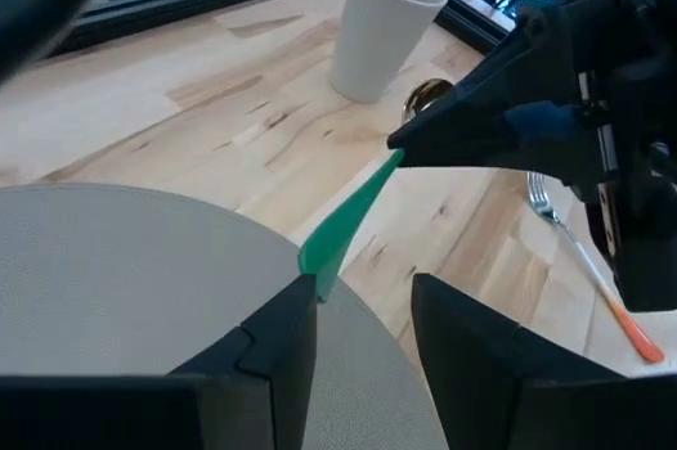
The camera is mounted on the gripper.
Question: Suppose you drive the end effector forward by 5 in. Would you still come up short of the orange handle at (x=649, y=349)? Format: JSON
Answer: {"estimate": true}

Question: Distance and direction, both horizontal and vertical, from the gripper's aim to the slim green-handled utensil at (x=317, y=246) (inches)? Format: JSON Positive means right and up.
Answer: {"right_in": -0.6, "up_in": 0.1}

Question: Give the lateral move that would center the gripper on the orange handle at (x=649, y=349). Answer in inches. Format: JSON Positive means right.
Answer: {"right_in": 9.7}

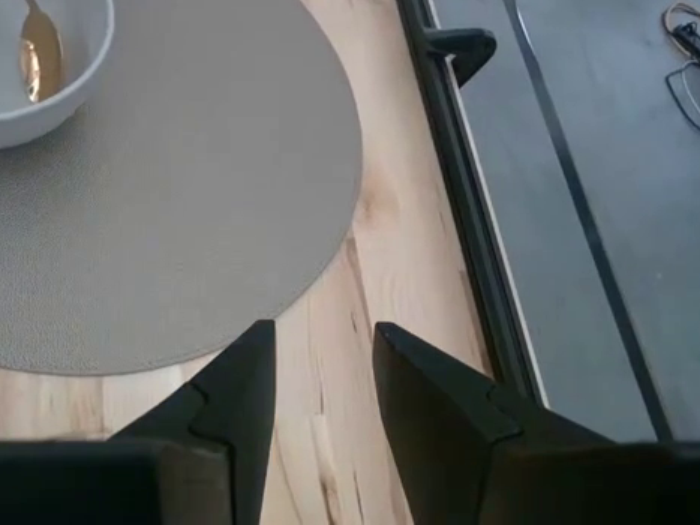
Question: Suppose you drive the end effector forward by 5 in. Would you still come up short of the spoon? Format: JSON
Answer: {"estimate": true}

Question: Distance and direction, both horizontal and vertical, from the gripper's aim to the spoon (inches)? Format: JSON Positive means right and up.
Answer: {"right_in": -6.5, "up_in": 2.9}

